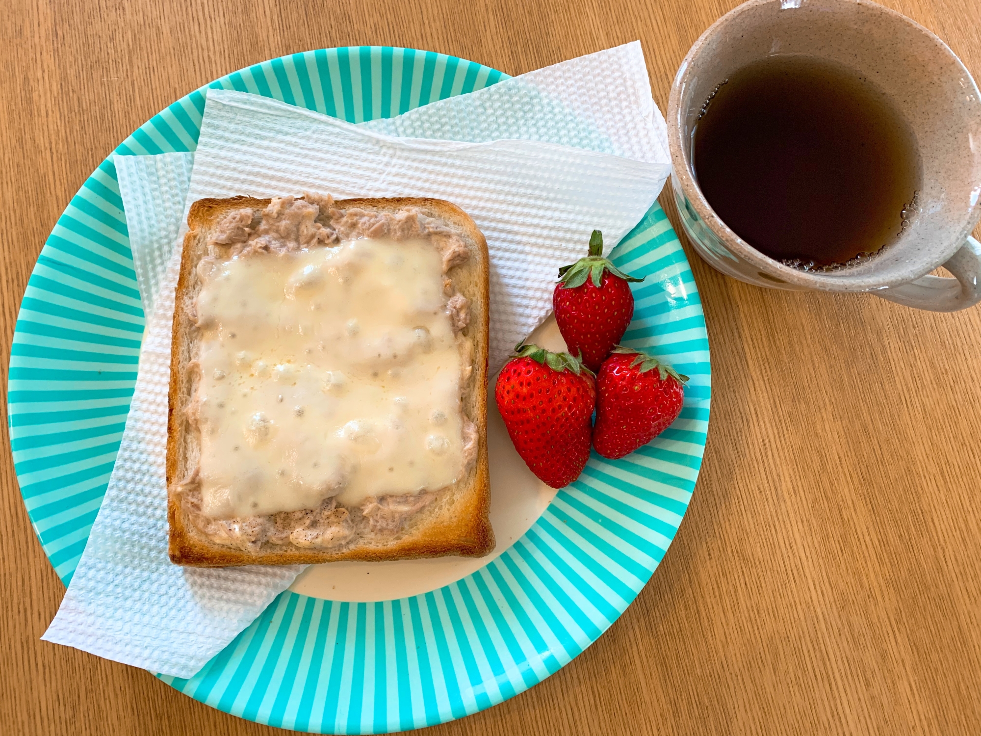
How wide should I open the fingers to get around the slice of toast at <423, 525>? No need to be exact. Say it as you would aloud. Eleven centimetres.
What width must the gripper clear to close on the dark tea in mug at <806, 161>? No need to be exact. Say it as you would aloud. Eight centimetres.
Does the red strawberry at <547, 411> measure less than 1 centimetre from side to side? No.
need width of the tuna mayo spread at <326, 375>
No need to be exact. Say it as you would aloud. Nine centimetres.
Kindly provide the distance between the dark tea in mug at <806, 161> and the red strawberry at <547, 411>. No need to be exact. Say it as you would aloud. Twelve centimetres.
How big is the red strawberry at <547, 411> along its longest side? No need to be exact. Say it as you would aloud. Five centimetres.
